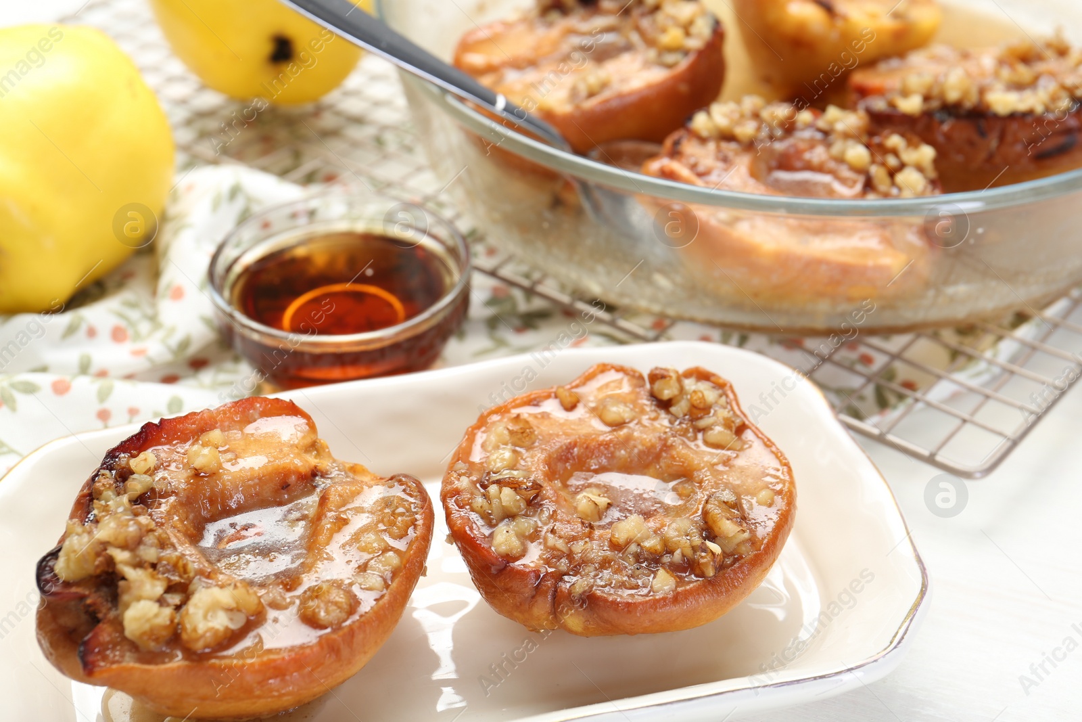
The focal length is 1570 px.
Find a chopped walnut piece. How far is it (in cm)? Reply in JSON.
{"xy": [216, 614], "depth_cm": 32.7}
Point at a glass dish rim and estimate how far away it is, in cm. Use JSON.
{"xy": [341, 337], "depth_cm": 42.9}
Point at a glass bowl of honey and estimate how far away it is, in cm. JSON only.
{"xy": [341, 287], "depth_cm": 46.8}
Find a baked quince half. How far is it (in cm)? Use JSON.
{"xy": [620, 503], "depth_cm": 36.6}
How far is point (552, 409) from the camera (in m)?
0.383
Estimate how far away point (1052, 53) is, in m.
0.502
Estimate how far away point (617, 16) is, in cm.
52.0
